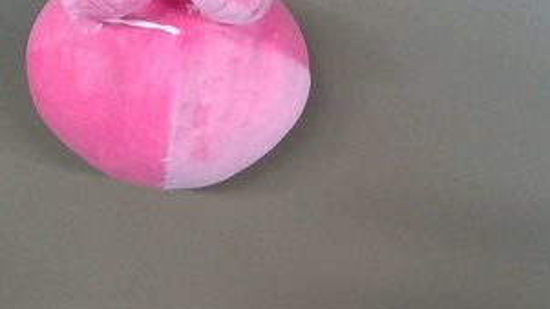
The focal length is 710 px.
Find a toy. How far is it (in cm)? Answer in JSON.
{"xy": [167, 50], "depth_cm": 40.5}
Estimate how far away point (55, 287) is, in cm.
59.5
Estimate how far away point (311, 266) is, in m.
0.59
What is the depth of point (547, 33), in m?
0.54
